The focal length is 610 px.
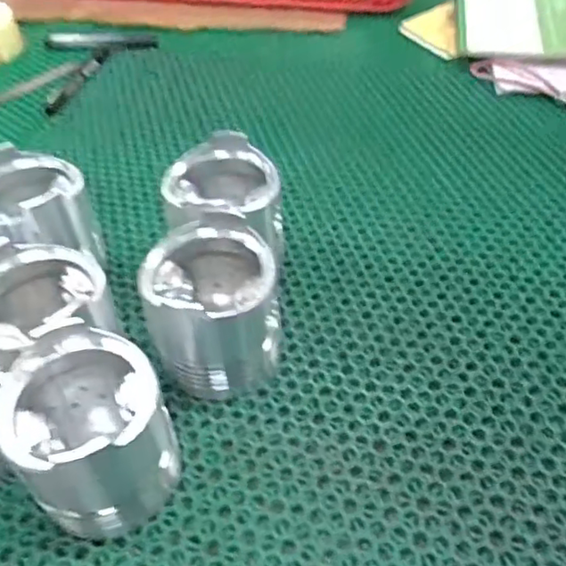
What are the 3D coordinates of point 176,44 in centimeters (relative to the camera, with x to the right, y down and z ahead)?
(-13.4, -29.9, 76.0)

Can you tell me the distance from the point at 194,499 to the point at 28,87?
54.2 cm

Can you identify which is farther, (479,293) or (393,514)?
(479,293)

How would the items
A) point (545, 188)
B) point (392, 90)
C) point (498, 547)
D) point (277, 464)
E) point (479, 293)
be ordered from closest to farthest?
point (498, 547) → point (277, 464) → point (479, 293) → point (545, 188) → point (392, 90)

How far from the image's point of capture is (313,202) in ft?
1.825

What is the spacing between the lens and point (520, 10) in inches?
28.59

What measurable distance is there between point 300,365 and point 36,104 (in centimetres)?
45.4

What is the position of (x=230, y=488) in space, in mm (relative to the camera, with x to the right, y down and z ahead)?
(-32, 125, 375)

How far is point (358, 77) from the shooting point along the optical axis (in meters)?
0.720

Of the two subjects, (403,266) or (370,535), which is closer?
(370,535)

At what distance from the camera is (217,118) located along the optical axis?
0.652 meters

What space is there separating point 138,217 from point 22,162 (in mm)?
116

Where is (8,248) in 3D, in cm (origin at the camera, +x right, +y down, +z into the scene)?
(-17.6, -2.2, 39.0)

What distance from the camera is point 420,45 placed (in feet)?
2.445

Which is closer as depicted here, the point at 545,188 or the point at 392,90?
the point at 545,188

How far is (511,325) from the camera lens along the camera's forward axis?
17.79 inches

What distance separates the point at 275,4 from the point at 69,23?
0.273 meters

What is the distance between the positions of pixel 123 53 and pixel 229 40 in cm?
13.3

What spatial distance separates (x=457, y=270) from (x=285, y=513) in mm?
239

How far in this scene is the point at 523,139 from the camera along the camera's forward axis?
616 millimetres

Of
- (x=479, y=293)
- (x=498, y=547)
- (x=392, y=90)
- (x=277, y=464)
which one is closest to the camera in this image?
(x=498, y=547)

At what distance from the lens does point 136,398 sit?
0.335m

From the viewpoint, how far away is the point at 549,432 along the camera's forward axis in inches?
15.51
